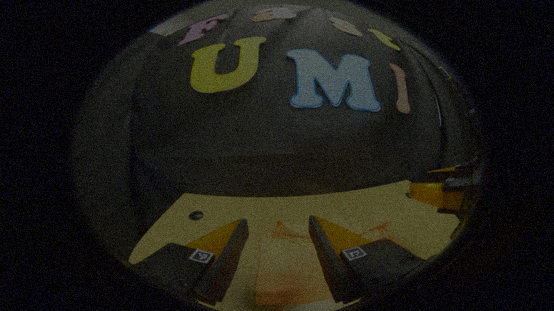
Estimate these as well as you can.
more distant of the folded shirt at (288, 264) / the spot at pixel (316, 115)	The spot at pixel (316, 115)
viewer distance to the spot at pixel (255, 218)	404 mm
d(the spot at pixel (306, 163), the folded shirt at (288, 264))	383 mm
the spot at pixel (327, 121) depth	454 mm
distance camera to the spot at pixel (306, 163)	505 mm
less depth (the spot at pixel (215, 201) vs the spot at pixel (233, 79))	The spot at pixel (233, 79)
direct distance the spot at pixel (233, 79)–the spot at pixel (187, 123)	279 mm
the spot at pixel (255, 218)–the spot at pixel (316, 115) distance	447 mm
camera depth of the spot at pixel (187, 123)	470 mm
